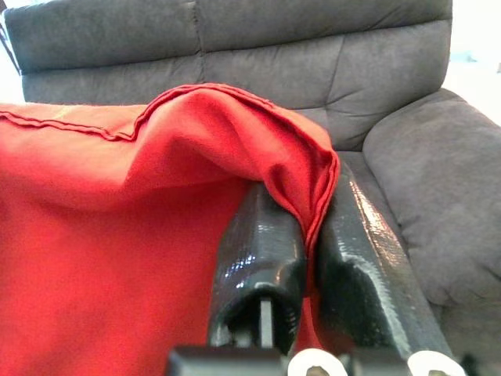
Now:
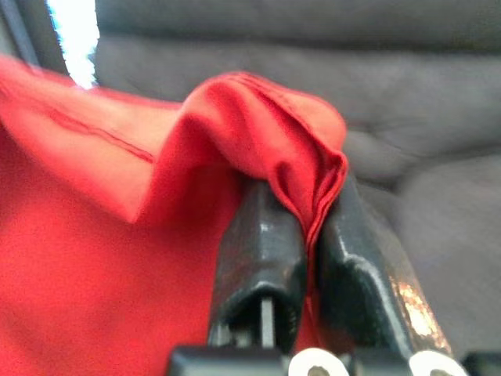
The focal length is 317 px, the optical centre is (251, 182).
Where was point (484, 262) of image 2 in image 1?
[450, 163]
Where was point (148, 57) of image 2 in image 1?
[97, 88]
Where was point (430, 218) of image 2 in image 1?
[398, 152]
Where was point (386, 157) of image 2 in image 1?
[342, 123]
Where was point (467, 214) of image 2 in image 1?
[423, 140]
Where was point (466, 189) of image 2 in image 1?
[413, 125]
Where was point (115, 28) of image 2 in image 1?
[52, 67]
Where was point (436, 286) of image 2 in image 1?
[427, 189]
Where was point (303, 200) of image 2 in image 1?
moved
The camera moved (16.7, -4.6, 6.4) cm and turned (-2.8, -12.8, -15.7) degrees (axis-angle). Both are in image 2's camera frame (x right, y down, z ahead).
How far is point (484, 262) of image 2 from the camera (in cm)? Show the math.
Match in image 1: (450, 163)
Lens distortion: small
Without the rotation = (450, 163) rotated by (2.8, 12.8, 15.7) degrees = (566, 219)
Parallax in x = 566 - 484 = 82 px
Pixels from centre = 566 - 251 = 315 px
Depth = (focal length * move right - pixels from centre * move ahead) / parallax = (317 * 16.7 - 315 * 6.4) / 82 = (5293.9 - 2016) / 82 = 3277.9 / 82 = 40.0 cm
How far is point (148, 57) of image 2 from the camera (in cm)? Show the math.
Match in image 1: (97, 88)
Lens distortion: small
Without the rotation = (97, 88) rotated by (2.8, 12.8, 15.7) degrees = (205, 51)
Parallax in x = 205 - 148 = 57 px
Pixels from centre = 205 - 251 = -46 px
Depth = (focal length * move right - pixels from centre * move ahead) / parallax = (317 * 16.7 - (-46) * 6.4) / 57 = (5293.9 - (-294.4)) / 57 = 5588.3 / 57 = 98.0 cm
